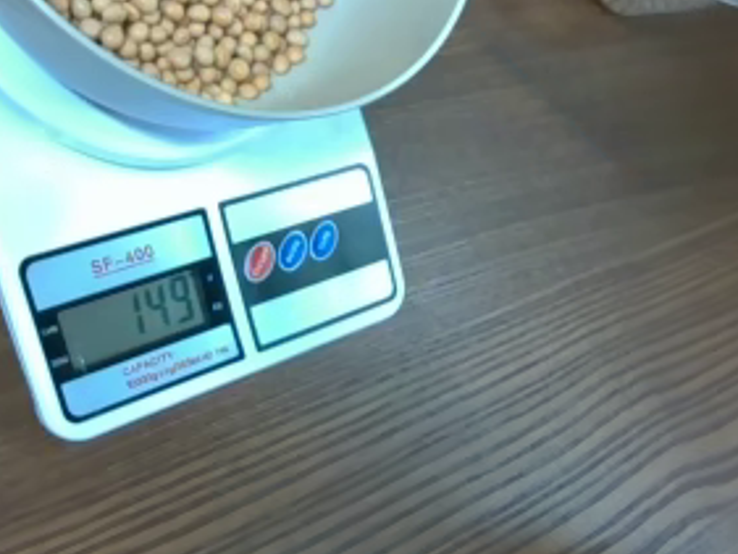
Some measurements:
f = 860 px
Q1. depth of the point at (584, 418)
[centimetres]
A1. Roughly 41.6 centimeters

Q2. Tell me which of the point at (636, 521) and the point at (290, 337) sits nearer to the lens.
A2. The point at (290, 337)

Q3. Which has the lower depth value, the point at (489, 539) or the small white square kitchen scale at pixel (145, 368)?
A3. The small white square kitchen scale at pixel (145, 368)

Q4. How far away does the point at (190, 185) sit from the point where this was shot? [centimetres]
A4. Roughly 29.2 centimeters

